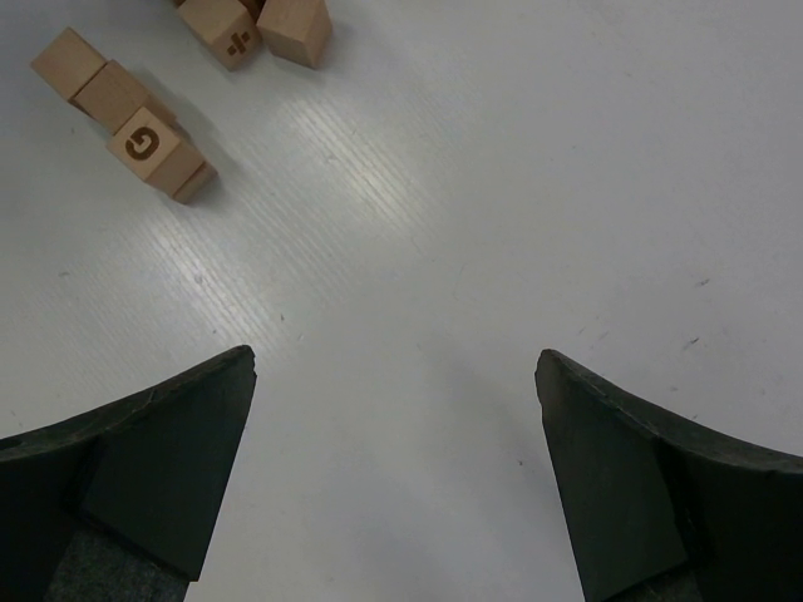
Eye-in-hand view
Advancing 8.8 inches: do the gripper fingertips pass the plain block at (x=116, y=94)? Yes
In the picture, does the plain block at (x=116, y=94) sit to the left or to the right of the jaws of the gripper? Left
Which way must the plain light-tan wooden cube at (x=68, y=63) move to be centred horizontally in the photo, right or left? Right
